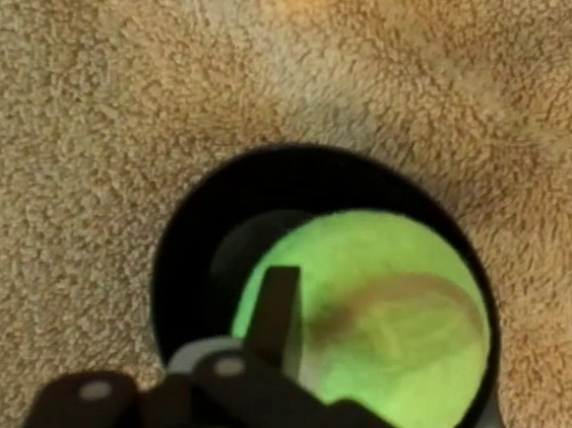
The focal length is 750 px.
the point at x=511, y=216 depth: 0.229 meters.
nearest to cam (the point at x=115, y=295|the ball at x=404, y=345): The ball at x=404, y=345.
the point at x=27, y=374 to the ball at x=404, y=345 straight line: 0.109 meters.
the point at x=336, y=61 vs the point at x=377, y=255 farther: The point at x=336, y=61.
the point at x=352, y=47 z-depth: 0.232 meters.
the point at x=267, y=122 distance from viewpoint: 0.227 meters.
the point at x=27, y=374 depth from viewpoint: 0.213 meters.
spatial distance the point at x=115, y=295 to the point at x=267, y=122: 0.067 meters.
